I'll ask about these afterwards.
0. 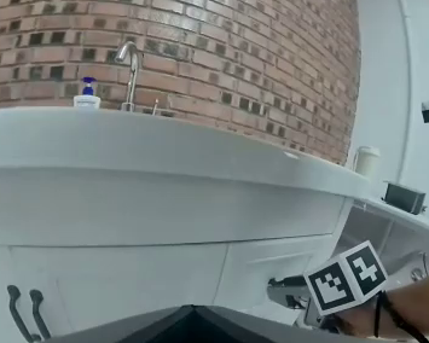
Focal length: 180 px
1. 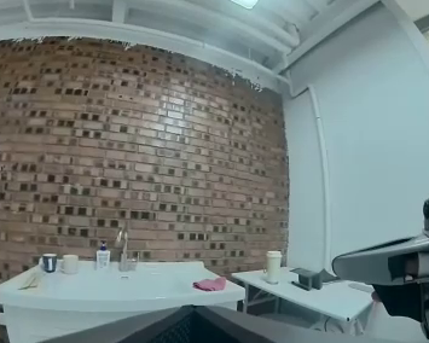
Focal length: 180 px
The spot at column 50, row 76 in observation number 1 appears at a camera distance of 98.2 cm.
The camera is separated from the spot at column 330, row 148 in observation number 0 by 109.4 cm.
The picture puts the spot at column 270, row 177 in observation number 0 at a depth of 21.3 cm.
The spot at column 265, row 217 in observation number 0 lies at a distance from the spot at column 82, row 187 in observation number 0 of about 24.0 cm.
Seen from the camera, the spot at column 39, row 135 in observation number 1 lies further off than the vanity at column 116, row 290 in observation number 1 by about 30.9 cm.
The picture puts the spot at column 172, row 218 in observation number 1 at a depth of 111.9 cm.
